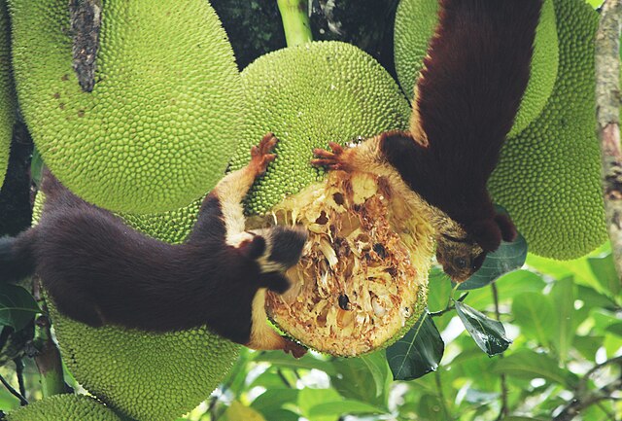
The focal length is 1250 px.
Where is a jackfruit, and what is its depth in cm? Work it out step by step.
Pixel: (336, 205)
Endpoints: (301, 45), (368, 351)
Size in the image = √((368 - 301)² + (351 - 45)²) = 313 px
Actual size ≈ 42.0 cm
Depth = focal length × actual size / size in the image = 1250 × 42.0 / 313 = 167.7 cm
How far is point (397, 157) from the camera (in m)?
1.614
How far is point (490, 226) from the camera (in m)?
1.627
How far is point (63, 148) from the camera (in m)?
1.499
